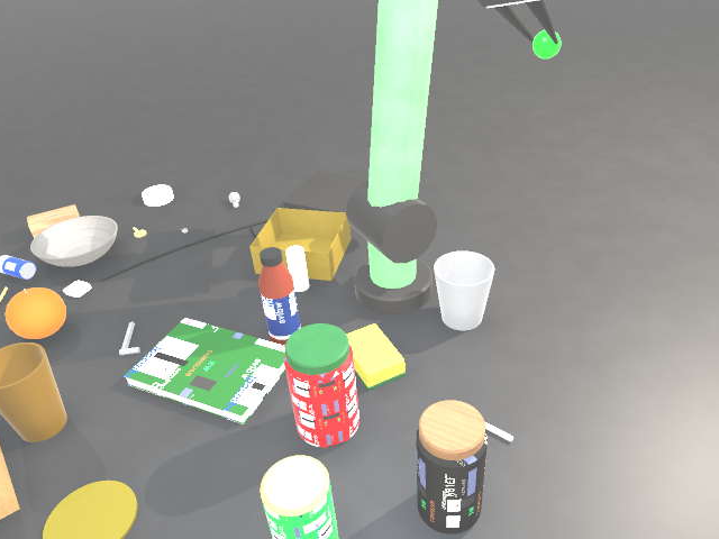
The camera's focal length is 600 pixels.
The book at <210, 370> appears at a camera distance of 85.2 centimetres.
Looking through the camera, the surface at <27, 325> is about 91.7 centimetres away.
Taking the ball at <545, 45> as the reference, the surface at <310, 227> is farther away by 25.6 centimetres.
